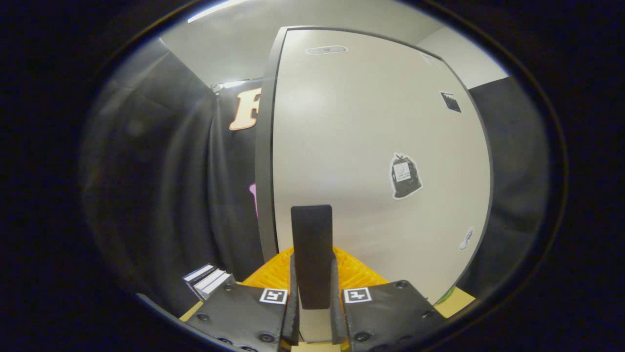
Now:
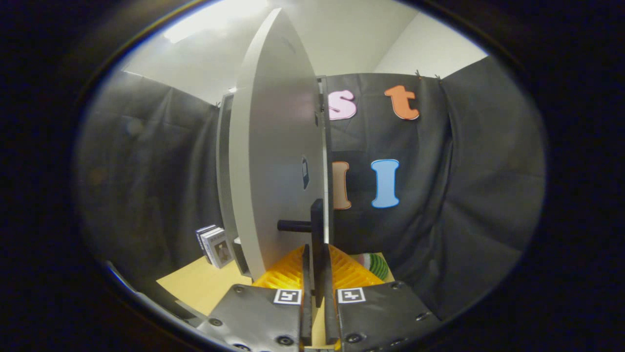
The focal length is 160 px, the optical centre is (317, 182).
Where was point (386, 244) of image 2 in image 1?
hidden
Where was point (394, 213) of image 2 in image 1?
hidden
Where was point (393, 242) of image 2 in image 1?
hidden
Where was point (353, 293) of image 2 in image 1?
on the gripper
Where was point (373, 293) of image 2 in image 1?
on the gripper
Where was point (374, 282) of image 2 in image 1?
on the gripper
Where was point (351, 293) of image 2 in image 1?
on the gripper
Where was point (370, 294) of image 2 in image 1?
on the gripper
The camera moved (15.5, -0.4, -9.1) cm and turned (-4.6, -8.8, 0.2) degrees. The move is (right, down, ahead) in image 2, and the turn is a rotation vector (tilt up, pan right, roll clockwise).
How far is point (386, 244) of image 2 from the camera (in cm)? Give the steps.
Same point in image 1: hidden, so can't triangulate
Estimated depth ≈ 34.7 cm
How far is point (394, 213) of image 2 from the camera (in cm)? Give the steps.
Same point in image 1: hidden, so can't triangulate
Estimated depth ≈ 33.8 cm
